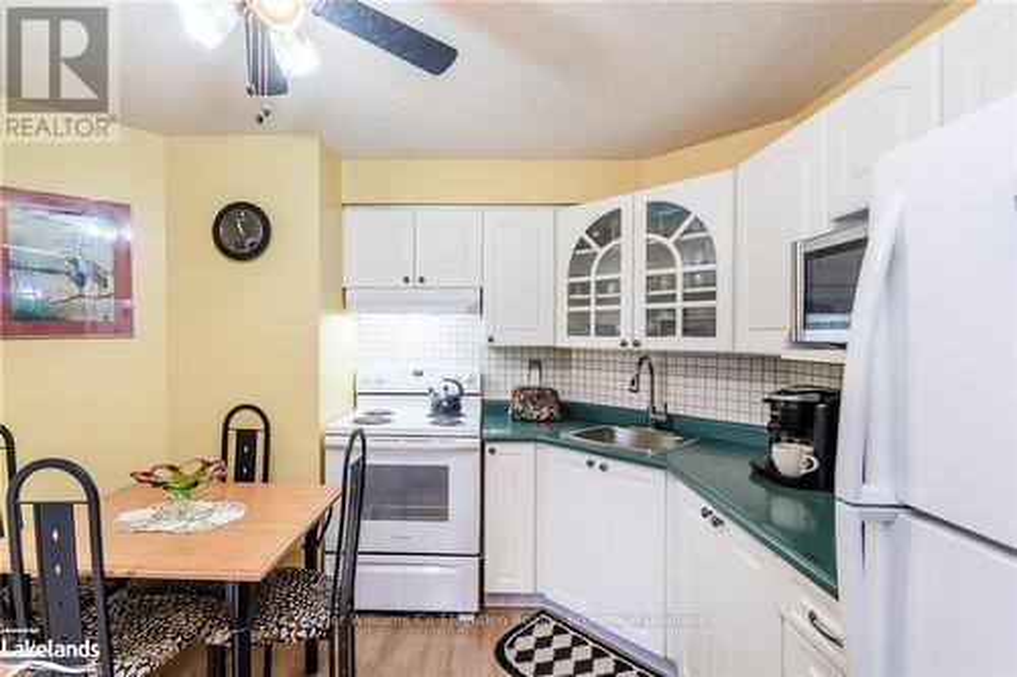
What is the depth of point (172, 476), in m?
1.672
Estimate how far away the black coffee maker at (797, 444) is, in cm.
156.2
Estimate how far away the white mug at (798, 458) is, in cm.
157.7
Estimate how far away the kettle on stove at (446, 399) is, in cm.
280.1
